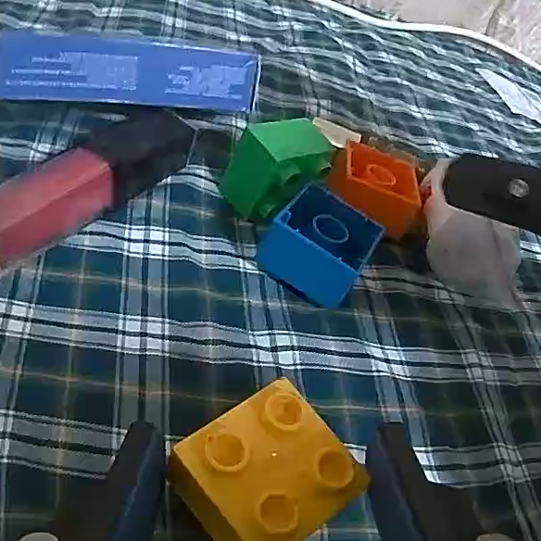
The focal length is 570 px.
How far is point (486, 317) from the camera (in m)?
0.215
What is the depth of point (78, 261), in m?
0.170
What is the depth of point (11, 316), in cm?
14.7
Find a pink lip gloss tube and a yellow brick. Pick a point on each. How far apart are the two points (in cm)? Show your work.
Pink lip gloss tube: pixel (46, 204), depth: about 15.8 cm
Yellow brick: pixel (262, 475), depth: about 11.2 cm
Offset across the image: about 8.9 cm
Depth offset = 15.8 - 11.2 = 4.6 cm
Total distance = sqrt(offset across the image^2 + depth offset^2) = sqrt(8.9^2 + 4.6^2) = 10.0 cm
